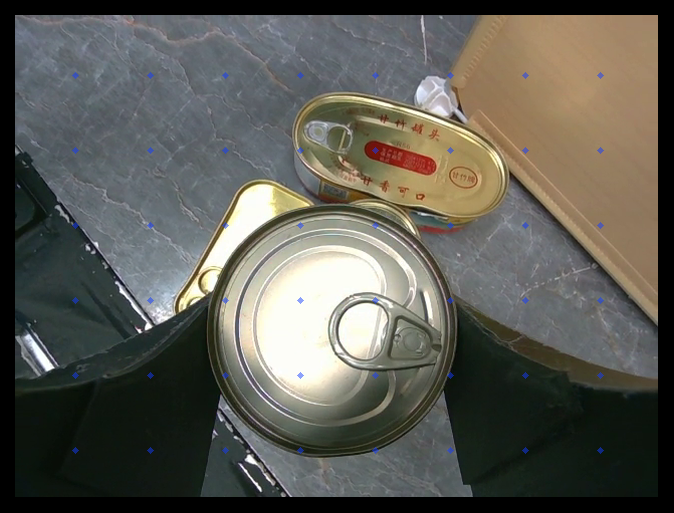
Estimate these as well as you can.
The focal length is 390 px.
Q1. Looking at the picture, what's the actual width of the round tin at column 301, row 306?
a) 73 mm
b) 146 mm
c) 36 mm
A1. a

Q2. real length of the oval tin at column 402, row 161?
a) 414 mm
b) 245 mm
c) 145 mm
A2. c

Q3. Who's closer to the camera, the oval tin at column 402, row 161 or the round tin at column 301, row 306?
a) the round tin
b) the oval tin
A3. a

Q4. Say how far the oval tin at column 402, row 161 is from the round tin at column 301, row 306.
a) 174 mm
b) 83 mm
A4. a

